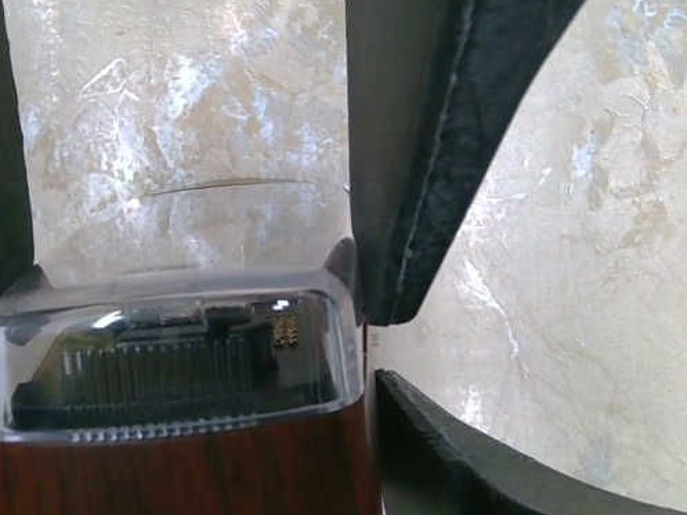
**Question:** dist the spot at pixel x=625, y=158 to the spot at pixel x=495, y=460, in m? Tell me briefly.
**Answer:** Close to 0.219 m.

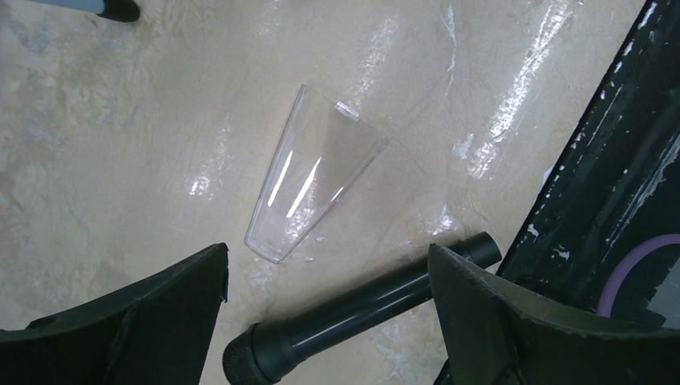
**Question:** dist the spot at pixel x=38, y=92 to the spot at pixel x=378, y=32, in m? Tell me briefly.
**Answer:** Close to 0.287 m.

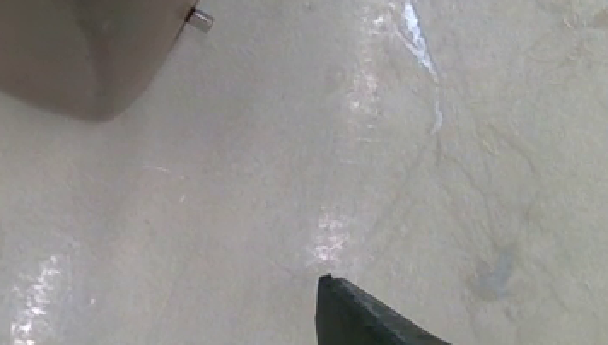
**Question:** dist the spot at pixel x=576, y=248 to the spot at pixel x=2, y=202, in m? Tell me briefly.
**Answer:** Close to 0.208 m.

